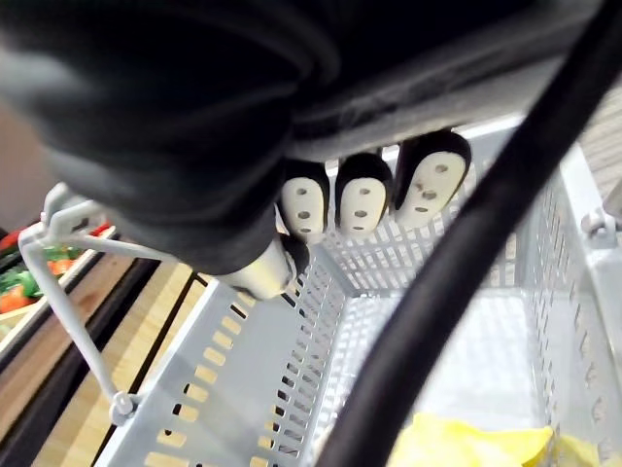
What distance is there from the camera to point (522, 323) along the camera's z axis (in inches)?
11.93

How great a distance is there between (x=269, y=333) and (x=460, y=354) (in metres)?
0.20

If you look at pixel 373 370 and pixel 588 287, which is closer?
pixel 373 370

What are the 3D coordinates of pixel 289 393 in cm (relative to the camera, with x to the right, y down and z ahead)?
(-1.5, 15.4, 30.5)

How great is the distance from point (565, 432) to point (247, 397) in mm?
231

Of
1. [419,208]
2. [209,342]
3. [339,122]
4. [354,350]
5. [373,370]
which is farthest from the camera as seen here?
[354,350]

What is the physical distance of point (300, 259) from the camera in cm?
12.1

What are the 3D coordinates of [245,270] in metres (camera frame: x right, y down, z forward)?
(-0.019, 0.008, 0.095)

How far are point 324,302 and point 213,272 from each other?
0.981 ft

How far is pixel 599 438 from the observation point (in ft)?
0.42

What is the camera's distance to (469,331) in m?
0.32

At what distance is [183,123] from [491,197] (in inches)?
2.04

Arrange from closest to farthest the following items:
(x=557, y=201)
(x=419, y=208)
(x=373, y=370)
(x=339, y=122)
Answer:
1. (x=373, y=370)
2. (x=339, y=122)
3. (x=419, y=208)
4. (x=557, y=201)

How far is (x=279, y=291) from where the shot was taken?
11.9cm

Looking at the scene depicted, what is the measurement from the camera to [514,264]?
0.970 feet

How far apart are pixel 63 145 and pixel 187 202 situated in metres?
0.02

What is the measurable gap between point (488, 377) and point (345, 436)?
0.32 metres

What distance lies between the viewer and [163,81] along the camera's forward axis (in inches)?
1.72

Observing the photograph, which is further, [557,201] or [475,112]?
[557,201]

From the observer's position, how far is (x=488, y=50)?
52mm

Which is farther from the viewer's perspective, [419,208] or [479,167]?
[479,167]

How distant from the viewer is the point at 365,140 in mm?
74

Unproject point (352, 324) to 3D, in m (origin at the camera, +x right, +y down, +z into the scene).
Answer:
(0.065, 0.106, 0.391)
